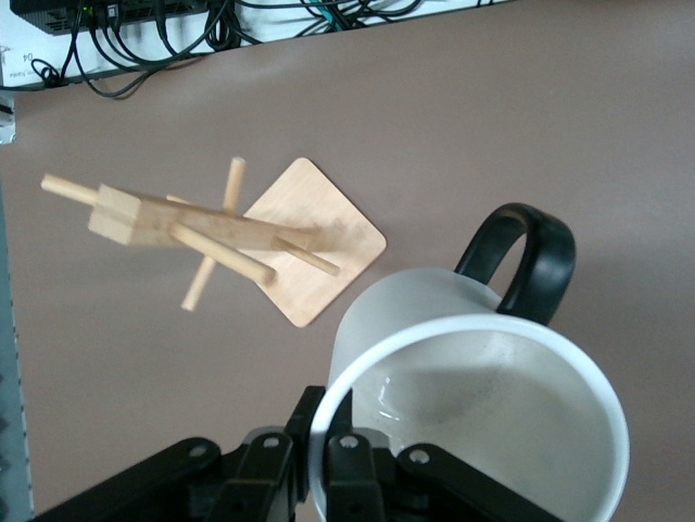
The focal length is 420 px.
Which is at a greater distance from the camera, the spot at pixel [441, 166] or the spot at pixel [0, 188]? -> the spot at pixel [0, 188]
